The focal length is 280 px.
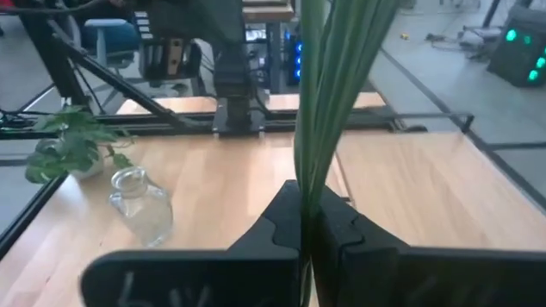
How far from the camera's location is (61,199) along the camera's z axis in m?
0.52

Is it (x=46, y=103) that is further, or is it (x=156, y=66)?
(x=46, y=103)

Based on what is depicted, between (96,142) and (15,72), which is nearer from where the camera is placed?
(96,142)

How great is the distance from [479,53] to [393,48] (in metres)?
0.91

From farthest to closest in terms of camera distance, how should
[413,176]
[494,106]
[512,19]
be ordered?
[512,19], [494,106], [413,176]

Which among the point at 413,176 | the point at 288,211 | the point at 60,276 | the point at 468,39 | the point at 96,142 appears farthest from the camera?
the point at 468,39

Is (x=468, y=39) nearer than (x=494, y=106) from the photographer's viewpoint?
No

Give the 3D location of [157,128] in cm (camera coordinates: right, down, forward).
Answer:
(-27.7, -6.1, 66.4)

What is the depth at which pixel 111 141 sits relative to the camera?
0.54 m

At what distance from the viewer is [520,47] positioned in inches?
99.77

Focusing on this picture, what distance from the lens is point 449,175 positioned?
13.51 inches

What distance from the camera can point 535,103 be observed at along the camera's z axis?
2304 mm

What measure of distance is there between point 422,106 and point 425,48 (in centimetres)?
145.1

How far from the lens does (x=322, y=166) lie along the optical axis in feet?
0.29

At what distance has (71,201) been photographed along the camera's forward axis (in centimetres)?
51.1

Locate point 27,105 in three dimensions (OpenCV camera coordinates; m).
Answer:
(-2.163, -0.420, 2.414)

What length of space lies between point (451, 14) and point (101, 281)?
5.03 metres

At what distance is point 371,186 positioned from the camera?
330 mm

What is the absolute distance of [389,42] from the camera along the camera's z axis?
3.48 m

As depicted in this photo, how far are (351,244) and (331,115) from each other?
3.9cm

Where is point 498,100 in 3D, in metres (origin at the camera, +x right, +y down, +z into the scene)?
(1.923, -0.451, 2.361)

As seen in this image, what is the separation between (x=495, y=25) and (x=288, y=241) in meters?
4.50

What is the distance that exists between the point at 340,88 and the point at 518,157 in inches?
89.59
